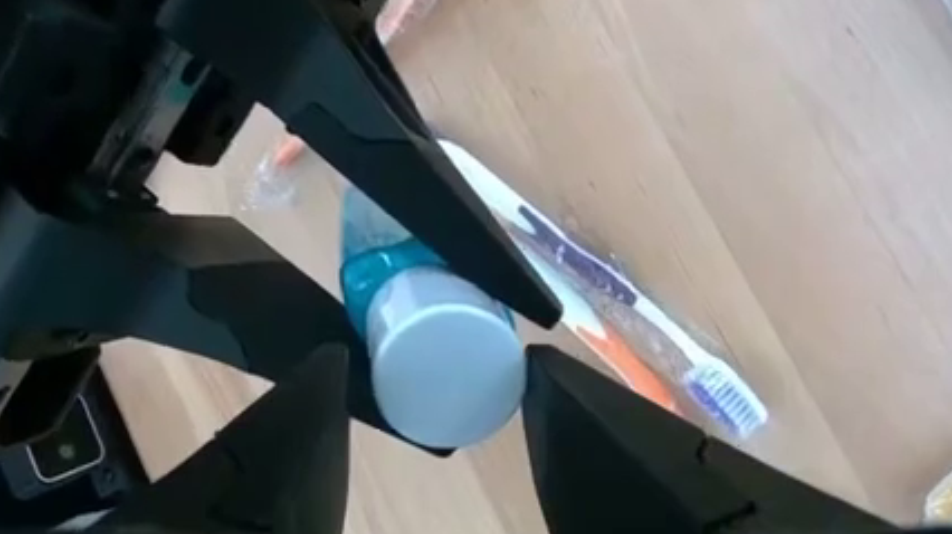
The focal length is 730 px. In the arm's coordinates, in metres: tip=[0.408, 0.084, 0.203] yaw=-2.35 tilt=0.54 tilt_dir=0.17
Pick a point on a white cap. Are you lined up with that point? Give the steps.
White cap: at (443, 376)
Where the gripper would land: (447, 377)
Offset right in the picture ≈ 0.000 m
Offset up in the picture ≈ 0.000 m
Picture right, in the arm's axes = (cos(yaw), sin(yaw)) = (cos(-2.35), sin(-2.35)) = (-0.703, -0.711)
Picture up, in the arm's axes = (-sin(yaw), cos(yaw)) = (0.711, -0.703)
Move = offset right × picture right + offset up × picture up = 0.000 × (-0.703, -0.711) + 0.000 × (0.711, -0.703) = (0.000, 0.000) m
New position = tip + move = (0.408, 0.084) + (0.000, 0.000) = (0.408, 0.084) m
Distance to move = √(0.000² + 0.000²) = 0.000 m
Lined up (within 0.02 m)? 0.000 < 0.02, so yes
